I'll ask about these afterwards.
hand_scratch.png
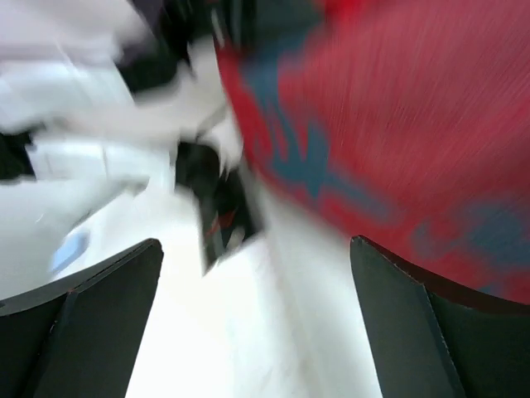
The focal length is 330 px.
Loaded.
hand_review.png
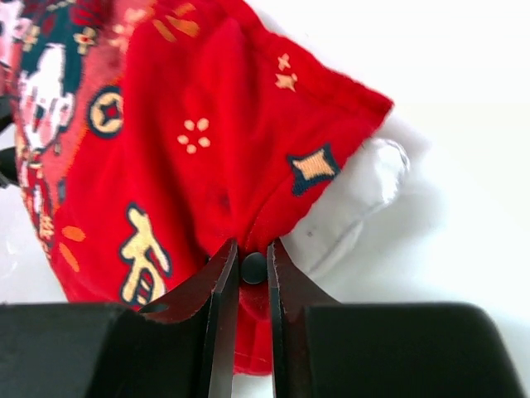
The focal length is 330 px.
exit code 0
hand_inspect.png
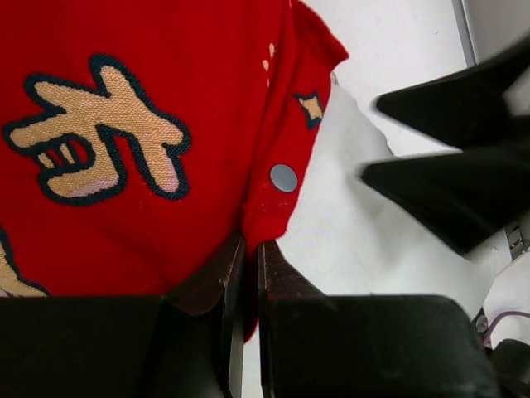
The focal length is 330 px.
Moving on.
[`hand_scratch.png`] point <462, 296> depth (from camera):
0.080 meters
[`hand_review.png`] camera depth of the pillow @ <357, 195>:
0.184 meters
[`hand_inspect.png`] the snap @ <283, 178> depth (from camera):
0.149 meters
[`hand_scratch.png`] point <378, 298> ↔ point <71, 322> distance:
0.092 meters
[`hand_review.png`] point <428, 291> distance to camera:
0.235 meters
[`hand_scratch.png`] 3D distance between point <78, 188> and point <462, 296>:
0.921 meters
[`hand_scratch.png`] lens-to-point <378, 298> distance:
0.111 meters
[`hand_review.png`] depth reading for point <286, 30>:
0.309 meters
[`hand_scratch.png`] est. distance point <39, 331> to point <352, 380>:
0.326 meters
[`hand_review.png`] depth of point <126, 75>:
0.220 meters
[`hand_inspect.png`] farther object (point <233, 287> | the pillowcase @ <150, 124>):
the pillowcase @ <150, 124>
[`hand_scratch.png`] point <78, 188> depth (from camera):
0.831 meters
